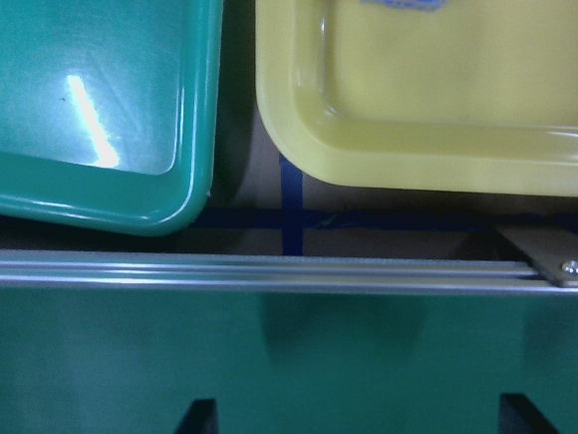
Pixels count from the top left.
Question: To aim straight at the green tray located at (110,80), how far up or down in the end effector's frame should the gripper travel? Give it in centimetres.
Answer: 12.1 centimeters up.

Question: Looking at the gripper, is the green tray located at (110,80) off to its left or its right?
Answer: Left.

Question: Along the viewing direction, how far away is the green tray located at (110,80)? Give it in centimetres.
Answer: Approx. 19.8 centimeters.

